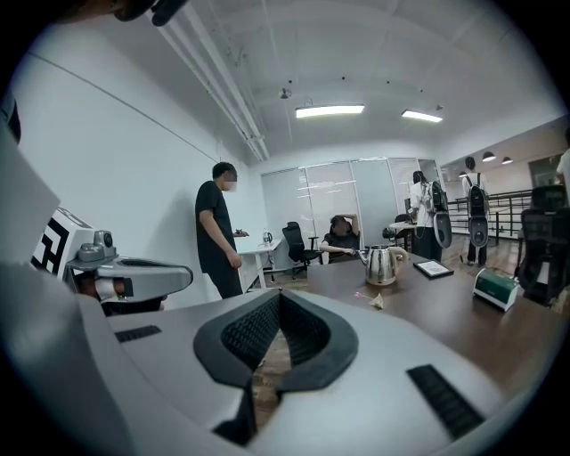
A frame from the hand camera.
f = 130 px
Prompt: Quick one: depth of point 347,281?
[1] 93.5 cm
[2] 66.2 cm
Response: 2

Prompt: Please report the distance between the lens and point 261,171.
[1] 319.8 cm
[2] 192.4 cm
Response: 1

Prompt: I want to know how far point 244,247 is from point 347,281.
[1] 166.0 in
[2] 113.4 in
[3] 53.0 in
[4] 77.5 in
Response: 4

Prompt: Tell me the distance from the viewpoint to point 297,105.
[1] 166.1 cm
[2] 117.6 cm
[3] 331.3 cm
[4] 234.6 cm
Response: 4

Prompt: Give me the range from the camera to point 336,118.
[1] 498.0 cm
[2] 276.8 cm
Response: 2

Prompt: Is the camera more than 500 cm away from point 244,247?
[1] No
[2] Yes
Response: 1

